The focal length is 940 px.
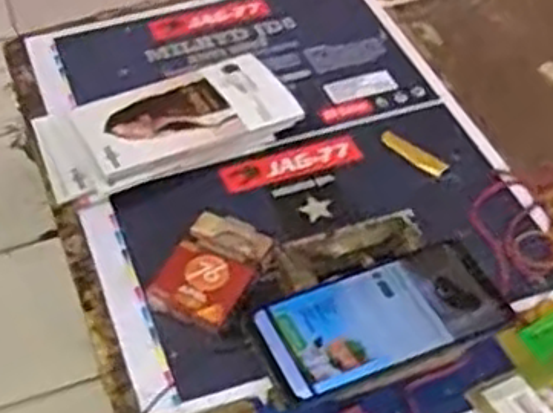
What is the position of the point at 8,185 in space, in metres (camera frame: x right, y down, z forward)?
(-0.513, -0.038, 1.753)

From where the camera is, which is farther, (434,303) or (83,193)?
(83,193)

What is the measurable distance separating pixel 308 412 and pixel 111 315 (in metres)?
0.156

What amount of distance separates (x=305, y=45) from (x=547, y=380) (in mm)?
378

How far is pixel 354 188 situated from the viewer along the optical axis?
0.765m

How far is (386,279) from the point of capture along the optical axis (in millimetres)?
627

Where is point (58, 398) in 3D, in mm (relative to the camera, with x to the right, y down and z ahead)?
(-336, 296, 1441)

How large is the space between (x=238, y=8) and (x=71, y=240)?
316 millimetres

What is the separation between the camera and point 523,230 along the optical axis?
2.416ft

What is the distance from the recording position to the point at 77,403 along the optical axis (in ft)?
4.716

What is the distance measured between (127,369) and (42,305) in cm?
95.9

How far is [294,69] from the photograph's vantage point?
85.7 centimetres

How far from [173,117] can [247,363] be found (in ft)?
0.757

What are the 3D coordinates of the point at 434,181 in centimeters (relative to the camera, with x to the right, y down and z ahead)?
(12.5, -2.1, 77.2)

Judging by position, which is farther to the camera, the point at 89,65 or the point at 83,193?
the point at 89,65

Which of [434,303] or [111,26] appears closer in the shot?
[434,303]

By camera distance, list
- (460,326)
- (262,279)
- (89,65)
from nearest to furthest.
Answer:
(460,326) < (262,279) < (89,65)

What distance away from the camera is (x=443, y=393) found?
646 millimetres

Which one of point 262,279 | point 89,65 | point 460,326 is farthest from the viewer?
point 89,65

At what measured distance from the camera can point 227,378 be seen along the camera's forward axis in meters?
0.642

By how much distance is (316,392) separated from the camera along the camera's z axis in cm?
58.4

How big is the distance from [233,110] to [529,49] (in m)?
0.297

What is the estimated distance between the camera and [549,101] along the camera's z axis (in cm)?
85.3
